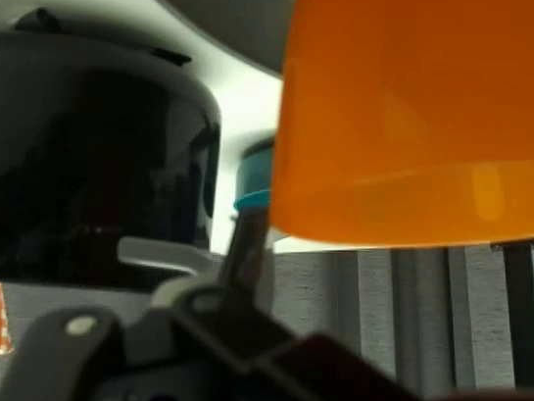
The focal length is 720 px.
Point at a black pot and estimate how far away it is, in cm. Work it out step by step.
Location: (59, 154)
Edge pixels: (36, 281), (59, 27)
Apparent span = √((59 − 36)² + (281 − 27)²) = 255 px
True span ≈ 8.1 cm
Distance from the camera = focal length × true span / apparent span = 720 × 8.1 / 255 = 22.9 cm
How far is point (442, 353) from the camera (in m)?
0.982
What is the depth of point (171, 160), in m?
0.241
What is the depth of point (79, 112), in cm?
22.6
